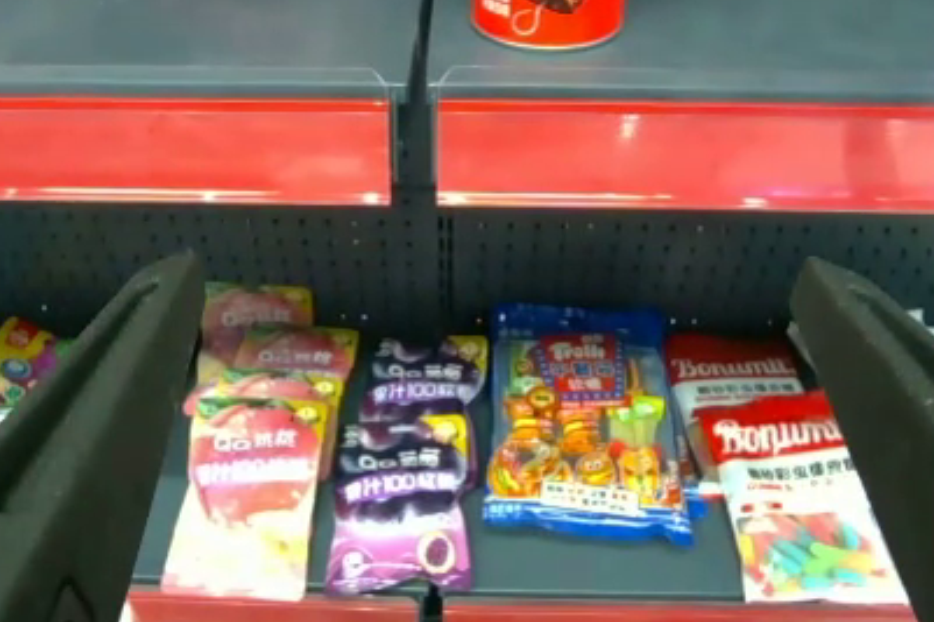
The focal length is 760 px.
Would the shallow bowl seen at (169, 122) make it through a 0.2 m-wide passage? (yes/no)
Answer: I can't answer that: there isn't a shallow bowl in the photo.
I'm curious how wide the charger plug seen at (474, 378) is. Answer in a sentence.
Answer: No charger plug in view, so I can't say.
